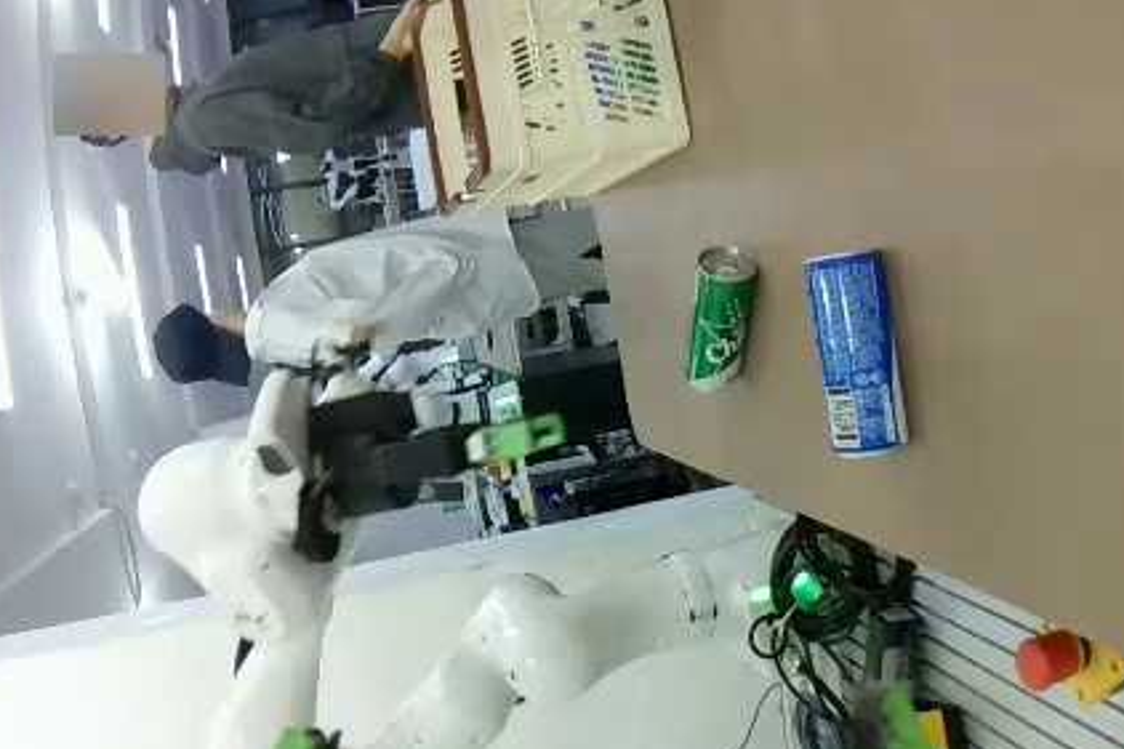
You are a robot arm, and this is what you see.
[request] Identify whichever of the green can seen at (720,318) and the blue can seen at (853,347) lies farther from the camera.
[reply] Looks like the green can.
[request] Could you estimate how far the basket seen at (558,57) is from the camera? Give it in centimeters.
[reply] I'd say 84.7 cm.
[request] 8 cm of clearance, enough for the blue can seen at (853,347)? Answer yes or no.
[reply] yes
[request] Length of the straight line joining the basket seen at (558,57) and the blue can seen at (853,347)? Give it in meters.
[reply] About 0.435 m, straight-line.
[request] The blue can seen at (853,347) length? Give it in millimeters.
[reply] My estimate is 133 mm.
